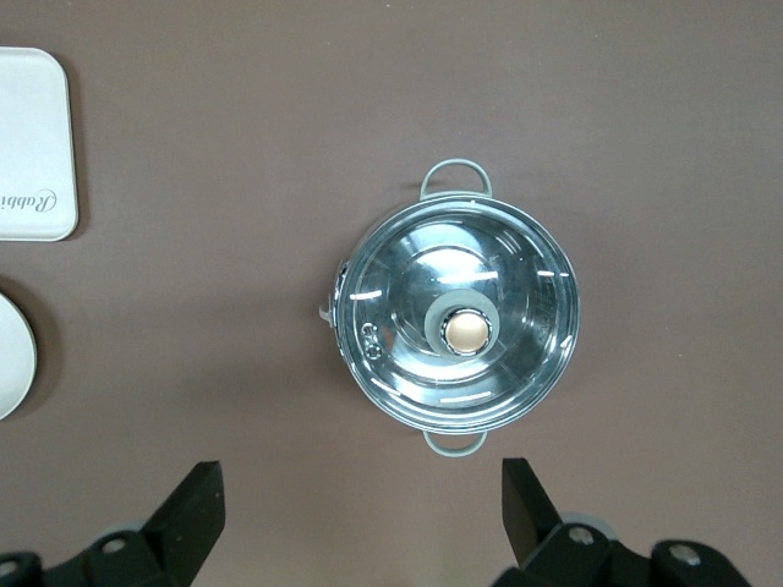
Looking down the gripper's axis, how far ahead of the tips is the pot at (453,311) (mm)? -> 256mm.
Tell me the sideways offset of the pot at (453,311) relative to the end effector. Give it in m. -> Approximately 0.065m to the right.
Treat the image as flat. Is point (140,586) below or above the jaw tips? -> In the image, point (140,586) is below the jaw tips.
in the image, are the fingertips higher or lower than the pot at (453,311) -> The fingertips are lower in the image.
